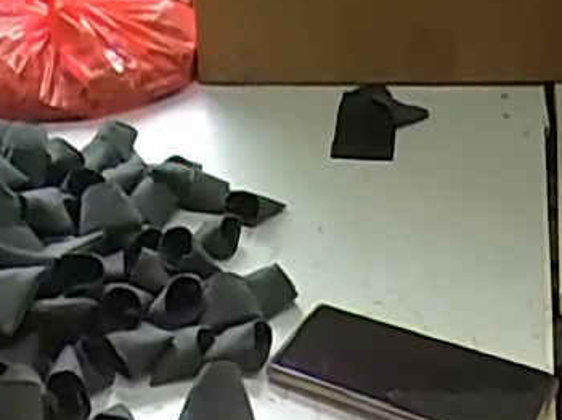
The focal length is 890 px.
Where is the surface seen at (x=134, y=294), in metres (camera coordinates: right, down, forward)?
(-0.097, 0.055, 0.591)

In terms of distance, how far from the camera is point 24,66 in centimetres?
87.1

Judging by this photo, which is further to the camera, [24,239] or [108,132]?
[108,132]

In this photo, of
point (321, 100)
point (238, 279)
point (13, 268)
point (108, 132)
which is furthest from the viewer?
point (321, 100)

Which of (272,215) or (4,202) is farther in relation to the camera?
(272,215)

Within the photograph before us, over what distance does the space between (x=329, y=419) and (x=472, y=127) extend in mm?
387

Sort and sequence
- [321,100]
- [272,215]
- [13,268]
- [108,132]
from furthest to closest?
[321,100] → [108,132] → [272,215] → [13,268]

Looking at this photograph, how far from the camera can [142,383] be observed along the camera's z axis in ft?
1.810

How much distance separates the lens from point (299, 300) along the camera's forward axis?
0.609 m

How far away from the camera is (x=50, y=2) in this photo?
90.7 cm

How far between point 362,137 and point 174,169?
0.179 meters

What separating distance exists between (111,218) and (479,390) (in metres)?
0.282

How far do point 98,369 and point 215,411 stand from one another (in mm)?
77

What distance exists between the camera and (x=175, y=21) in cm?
90.9

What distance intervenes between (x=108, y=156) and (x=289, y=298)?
0.247 meters

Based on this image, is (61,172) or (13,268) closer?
(13,268)

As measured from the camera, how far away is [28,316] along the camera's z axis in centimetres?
53.3

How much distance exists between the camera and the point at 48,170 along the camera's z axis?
717 mm

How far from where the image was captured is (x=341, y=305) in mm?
599

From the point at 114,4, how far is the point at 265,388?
0.525 m

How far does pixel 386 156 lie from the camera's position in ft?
2.570

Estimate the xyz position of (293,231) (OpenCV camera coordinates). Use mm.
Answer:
(9, 17, 695)

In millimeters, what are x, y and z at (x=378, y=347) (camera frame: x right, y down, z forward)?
(64, 91, 590)
